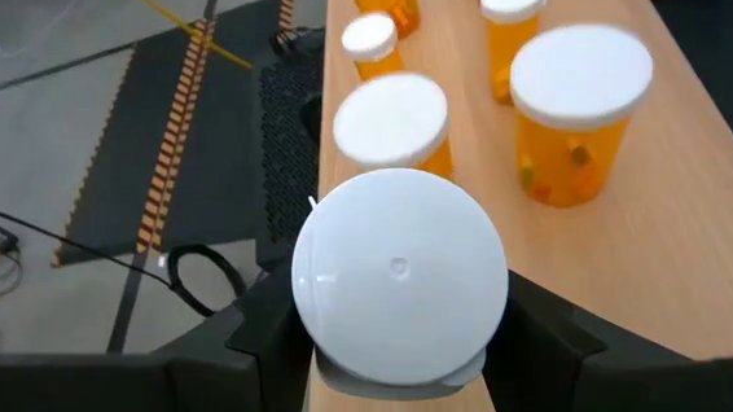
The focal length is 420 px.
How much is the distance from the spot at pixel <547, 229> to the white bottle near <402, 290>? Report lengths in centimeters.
13 cm
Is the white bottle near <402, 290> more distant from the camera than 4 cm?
yes
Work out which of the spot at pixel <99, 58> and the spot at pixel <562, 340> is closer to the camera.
the spot at pixel <562, 340>
